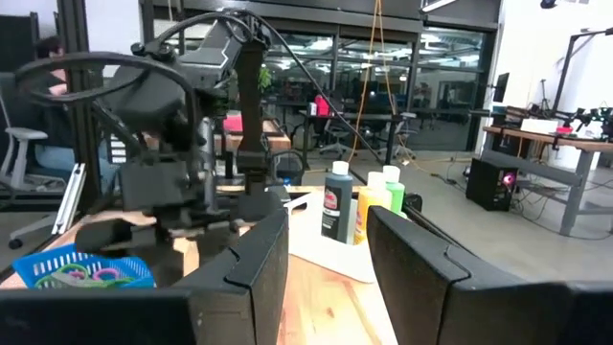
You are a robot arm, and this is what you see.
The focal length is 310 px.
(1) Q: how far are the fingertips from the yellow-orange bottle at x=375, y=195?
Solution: 36.1 cm, roughly.
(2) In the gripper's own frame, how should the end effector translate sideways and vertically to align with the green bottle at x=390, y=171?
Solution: You'd move 13.0 cm right and 12.4 cm down.
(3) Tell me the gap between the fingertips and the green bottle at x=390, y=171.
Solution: roughly 42.7 cm
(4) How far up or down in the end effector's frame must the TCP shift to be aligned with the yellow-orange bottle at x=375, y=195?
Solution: Go 13.8 cm down.
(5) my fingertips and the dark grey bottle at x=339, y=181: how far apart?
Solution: Around 43.1 cm, I'd say.
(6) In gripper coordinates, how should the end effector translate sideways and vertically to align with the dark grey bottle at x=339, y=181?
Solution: Move 4.8 cm right and 14.8 cm down.
